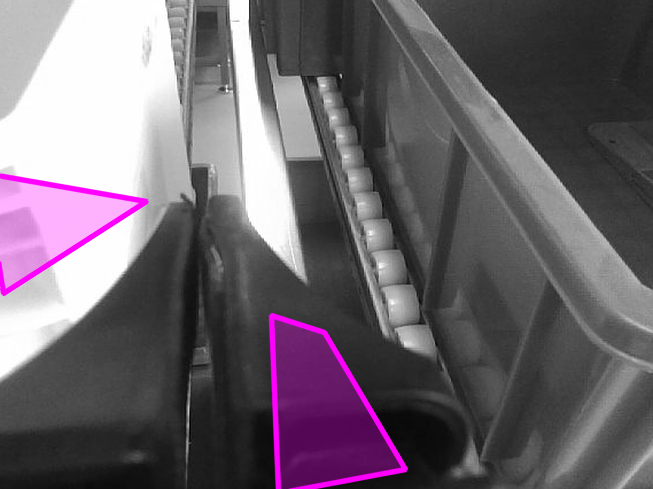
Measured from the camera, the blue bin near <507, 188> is 21.2 cm away.
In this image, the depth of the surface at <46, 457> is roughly 4.9 cm.
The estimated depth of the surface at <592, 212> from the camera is 44.2 cm.
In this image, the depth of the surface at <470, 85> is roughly 26.0 cm.
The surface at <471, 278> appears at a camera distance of 29.0 cm.
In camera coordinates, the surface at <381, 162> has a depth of 45.5 cm.
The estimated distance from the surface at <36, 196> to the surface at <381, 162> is 34.1 cm.
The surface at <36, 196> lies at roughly 14.0 cm from the camera.
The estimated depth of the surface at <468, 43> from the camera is 55.4 cm.
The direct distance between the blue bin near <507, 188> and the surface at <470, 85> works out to 7.1 cm.
